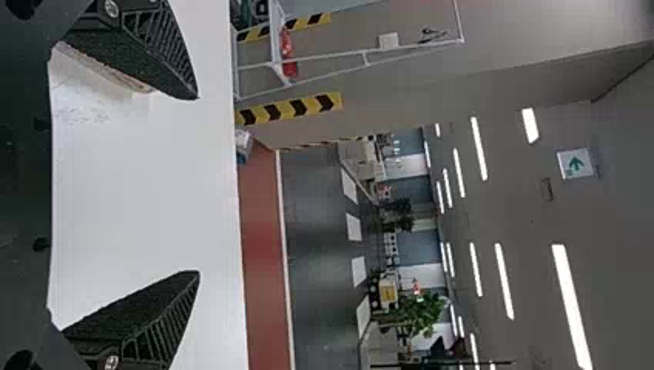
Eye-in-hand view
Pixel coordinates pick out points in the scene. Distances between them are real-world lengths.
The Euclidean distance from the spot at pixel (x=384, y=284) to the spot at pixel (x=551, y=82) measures 710 centimetres.
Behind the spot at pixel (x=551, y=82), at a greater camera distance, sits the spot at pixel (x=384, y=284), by 630 centimetres.
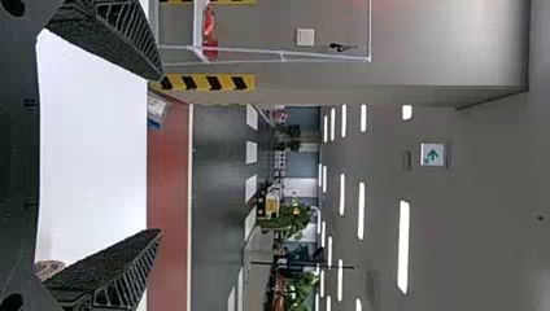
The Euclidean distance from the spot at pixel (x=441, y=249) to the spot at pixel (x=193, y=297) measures 289 centimetres.
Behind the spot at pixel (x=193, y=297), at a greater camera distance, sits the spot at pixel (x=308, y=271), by 1019 centimetres.
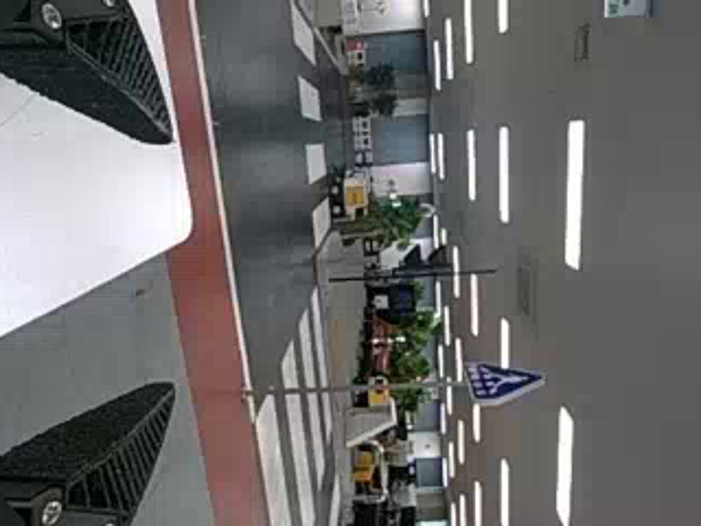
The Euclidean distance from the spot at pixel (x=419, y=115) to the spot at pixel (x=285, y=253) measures 969 centimetres.
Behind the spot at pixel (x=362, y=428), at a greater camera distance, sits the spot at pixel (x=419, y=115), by 608 centimetres.
